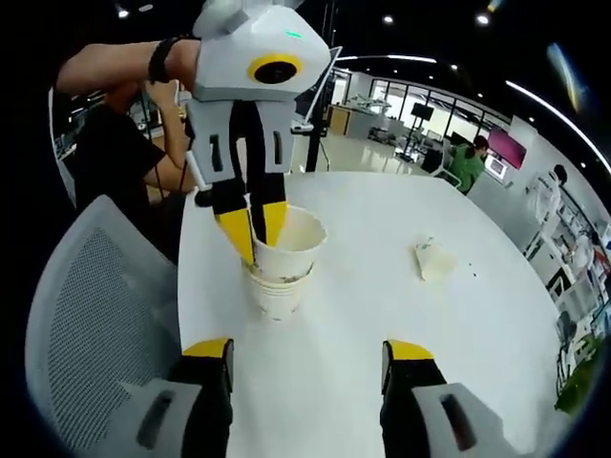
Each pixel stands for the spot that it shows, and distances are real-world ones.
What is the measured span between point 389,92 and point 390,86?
0.722 ft

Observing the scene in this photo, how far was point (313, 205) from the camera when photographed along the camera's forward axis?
46.6 cm

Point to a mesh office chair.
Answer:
(86,296)

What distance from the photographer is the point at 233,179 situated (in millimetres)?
127

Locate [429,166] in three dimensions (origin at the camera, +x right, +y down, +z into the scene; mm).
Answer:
(2331, -1504, 3095)

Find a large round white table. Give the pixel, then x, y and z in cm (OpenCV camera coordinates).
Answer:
[383, 286], at (13.0, 7.0, 31.8)

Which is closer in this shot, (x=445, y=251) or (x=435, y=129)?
(x=445, y=251)

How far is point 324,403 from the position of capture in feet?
0.590

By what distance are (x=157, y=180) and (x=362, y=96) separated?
520.5 centimetres

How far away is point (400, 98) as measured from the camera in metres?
3.986

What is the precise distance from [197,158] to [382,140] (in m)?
5.157

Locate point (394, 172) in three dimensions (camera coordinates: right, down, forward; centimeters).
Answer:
(144.7, -120.3, 291.8)

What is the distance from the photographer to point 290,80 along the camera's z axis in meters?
0.096

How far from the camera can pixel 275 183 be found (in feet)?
0.488

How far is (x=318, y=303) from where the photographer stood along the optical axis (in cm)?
28.1

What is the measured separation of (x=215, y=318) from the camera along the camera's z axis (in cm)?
23.9

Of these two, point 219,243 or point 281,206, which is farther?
point 219,243

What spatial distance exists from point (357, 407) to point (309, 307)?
0.508 ft

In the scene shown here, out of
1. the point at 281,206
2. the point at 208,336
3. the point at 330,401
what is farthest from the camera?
the point at 208,336

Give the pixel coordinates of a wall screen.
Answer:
(508, 148)
